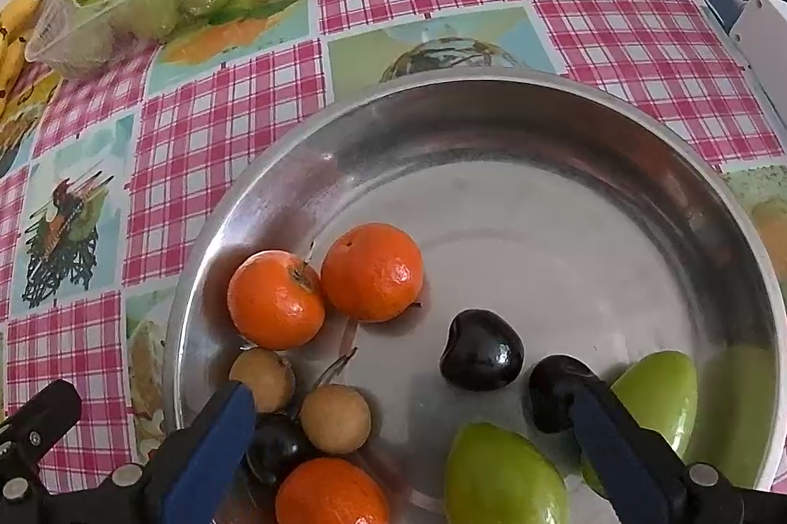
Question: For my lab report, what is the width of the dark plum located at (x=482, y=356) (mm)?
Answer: 28 mm

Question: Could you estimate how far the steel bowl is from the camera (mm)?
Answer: 175 mm

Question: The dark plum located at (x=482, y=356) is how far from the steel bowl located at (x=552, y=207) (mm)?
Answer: 74 mm

